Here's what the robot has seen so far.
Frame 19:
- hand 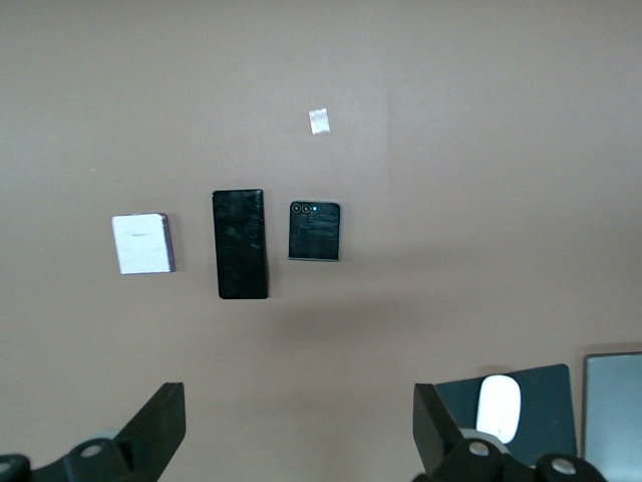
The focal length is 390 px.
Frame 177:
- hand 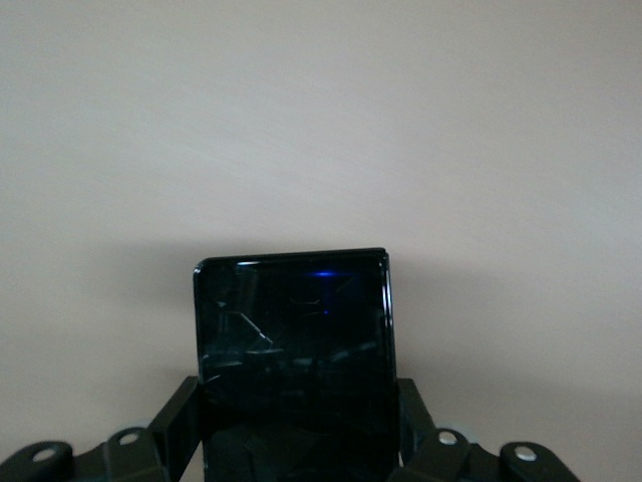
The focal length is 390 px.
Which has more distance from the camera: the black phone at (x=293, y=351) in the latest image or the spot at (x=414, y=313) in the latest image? The spot at (x=414, y=313) in the latest image.
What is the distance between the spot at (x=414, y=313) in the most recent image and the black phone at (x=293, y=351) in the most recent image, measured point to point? Approximately 9.2 cm.
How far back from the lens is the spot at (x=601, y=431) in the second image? Approximately 21.4 cm.
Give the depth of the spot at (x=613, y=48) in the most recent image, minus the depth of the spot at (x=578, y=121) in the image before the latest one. -31.9 cm.
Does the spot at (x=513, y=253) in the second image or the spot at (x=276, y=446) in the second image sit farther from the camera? The spot at (x=513, y=253) in the second image.
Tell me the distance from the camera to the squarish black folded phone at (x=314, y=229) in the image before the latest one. Approximately 55.0 cm.
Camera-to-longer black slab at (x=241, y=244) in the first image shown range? Approximately 55.3 cm.
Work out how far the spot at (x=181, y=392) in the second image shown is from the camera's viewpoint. Approximately 14.0 cm.
